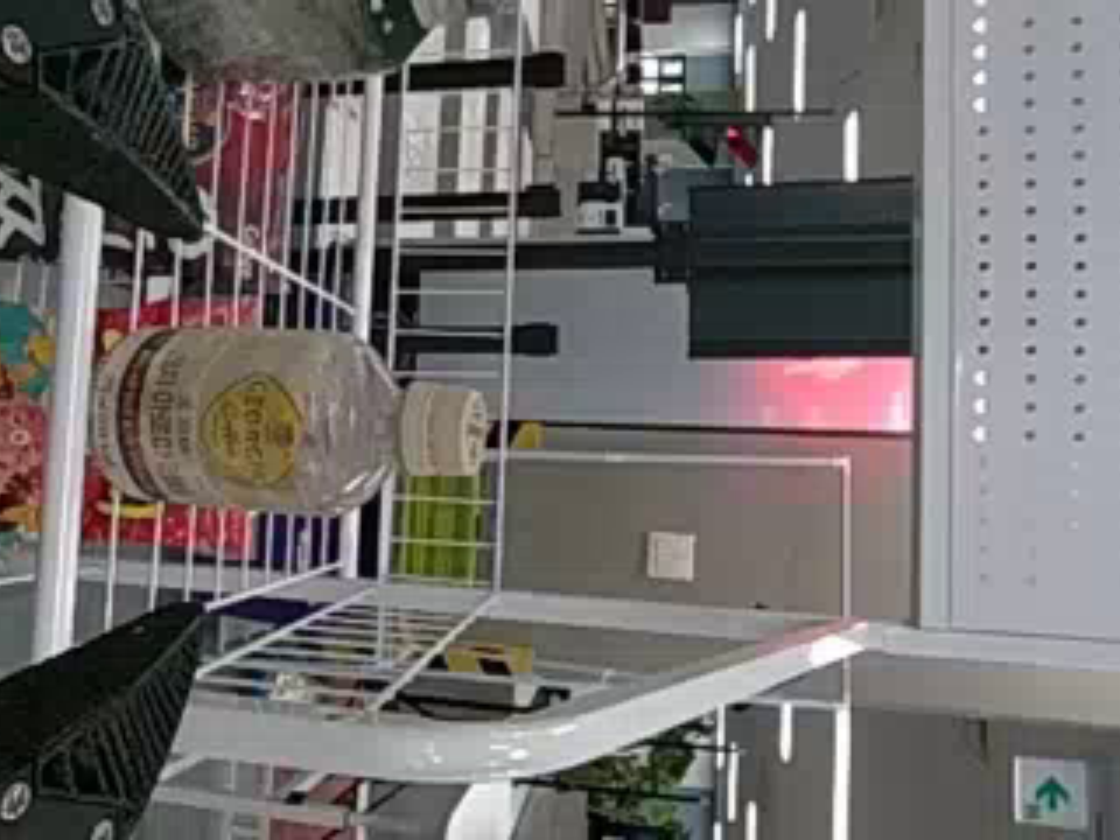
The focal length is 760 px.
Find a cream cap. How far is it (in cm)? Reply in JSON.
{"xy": [446, 428], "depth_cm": 24.0}
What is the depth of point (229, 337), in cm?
24.9
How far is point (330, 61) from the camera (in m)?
0.283
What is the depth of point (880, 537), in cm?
192.7
